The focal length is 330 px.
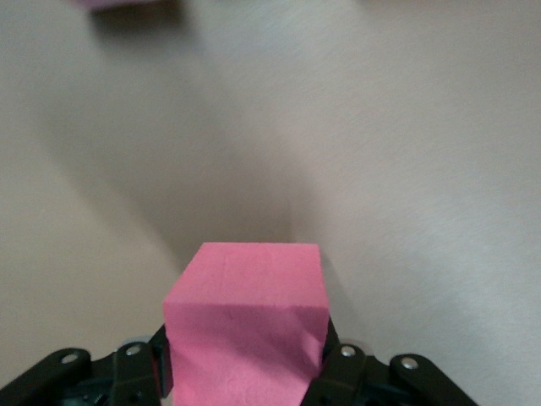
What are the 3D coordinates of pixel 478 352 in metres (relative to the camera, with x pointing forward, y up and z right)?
(0.196, -0.088, 0.124)

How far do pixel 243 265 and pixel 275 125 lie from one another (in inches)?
3.35

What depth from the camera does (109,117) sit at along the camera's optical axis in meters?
0.200

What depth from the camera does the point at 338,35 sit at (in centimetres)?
17.2

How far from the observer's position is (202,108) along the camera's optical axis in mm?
191

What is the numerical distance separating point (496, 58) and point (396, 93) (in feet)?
0.163

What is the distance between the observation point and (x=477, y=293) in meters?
0.189

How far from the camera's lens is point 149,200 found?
8.18 inches

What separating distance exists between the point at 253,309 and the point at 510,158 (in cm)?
15.7

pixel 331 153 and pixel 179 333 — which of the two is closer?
pixel 179 333

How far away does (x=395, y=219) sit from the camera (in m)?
0.188

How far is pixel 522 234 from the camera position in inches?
7.05

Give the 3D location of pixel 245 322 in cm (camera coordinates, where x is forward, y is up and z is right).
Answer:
(11.6, -4.1, -1.0)

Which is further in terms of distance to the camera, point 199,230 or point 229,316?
point 199,230

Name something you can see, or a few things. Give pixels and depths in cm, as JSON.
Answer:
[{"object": "red block", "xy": [246, 331], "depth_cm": 11.7}]

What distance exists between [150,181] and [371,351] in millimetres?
176

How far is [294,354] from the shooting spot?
0.118 metres

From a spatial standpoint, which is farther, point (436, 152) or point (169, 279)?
point (169, 279)
